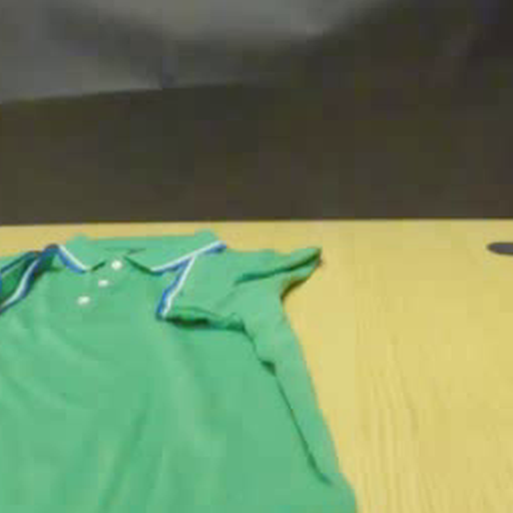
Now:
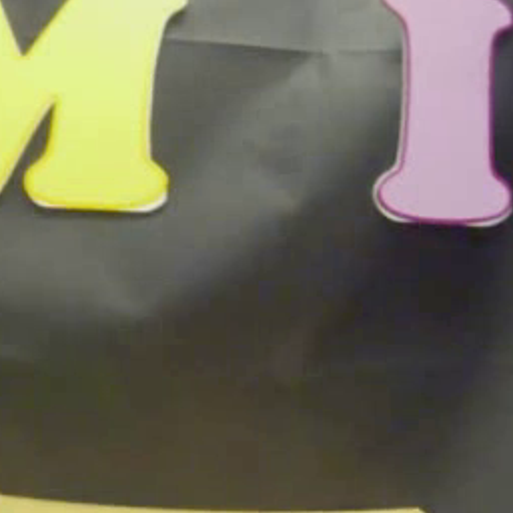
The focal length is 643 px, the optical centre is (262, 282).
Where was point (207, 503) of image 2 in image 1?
[396, 214]
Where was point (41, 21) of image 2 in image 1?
out of view
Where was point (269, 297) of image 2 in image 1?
[433, 18]
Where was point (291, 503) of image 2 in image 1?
[468, 211]
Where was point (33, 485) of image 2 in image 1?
[237, 209]
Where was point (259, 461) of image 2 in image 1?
[440, 170]
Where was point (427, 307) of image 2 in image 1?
out of view
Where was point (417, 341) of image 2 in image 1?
out of view
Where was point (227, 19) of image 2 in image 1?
out of view
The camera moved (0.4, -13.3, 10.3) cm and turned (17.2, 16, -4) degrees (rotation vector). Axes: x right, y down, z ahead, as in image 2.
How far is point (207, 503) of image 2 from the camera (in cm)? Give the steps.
Same point in image 1: (396, 214)
Lens distortion: too large to triangulate
Estimated depth ≈ 67.0 cm
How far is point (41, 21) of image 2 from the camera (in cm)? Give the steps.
Same point in image 1: out of view, so can't triangulate
Estimated depth ≈ 64.7 cm
